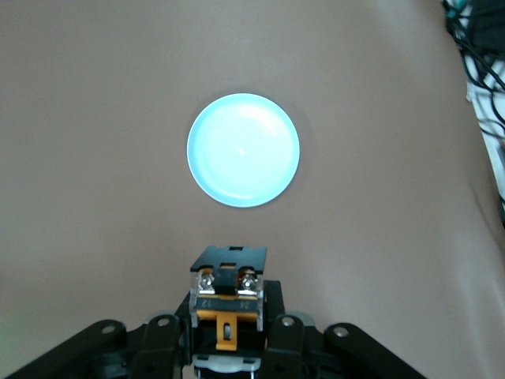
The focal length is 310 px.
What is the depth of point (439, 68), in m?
0.501
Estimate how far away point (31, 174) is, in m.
0.538
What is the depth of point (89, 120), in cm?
52.6
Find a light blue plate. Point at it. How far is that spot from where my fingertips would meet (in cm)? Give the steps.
Where the fingertips would meet: pixel (235, 308), depth ~ 16.4 cm
Light blue plate: pixel (242, 140), depth ~ 51.8 cm
Ahead = object depth - fingertip depth = 51.8 - 16.4 = 35.4 cm
Right of the fingertips ~ -1.1 cm
Down from the fingertips ~ -15.1 cm
Distance = sqrt(ahead**2 + right**2 + down**2) = sqrt(35.4**2 + (-1.1)**2 + (-15.1)**2) = 38.5 cm
